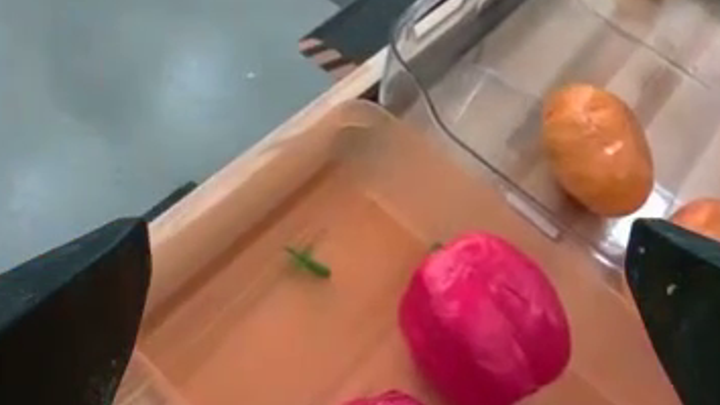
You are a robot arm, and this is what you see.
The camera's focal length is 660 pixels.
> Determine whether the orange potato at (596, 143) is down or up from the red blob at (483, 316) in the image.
up
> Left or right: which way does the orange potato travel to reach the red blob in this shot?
left
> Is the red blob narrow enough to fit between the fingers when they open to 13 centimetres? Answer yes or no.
yes
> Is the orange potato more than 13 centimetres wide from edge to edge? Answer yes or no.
no
